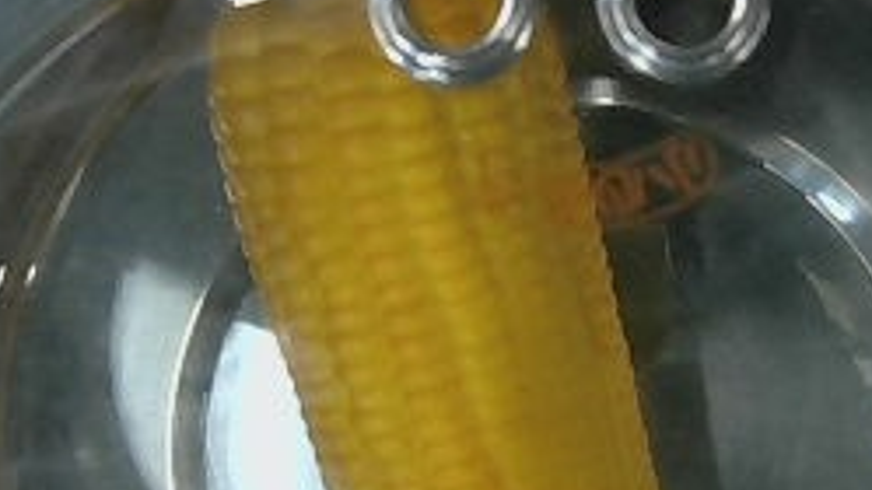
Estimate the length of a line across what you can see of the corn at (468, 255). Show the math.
Real span ≈ 4.7 cm
Endpoints: (268, 301), (596, 227)
Span in pixels = √((596 - 268)² + (301 - 227)²) = 336 px
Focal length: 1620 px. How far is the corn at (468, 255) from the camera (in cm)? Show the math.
Distance = focal length × real span / span in pixels = 1620 × 4.7 / 336 = 22.7 cm
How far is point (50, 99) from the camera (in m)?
0.205
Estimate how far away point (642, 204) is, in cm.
27.4
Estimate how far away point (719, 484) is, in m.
0.285
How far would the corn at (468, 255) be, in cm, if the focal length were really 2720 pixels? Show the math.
Distance = focal length × real span / span in pixels = 2720 × 4.7 / 336 = 38.0 cm
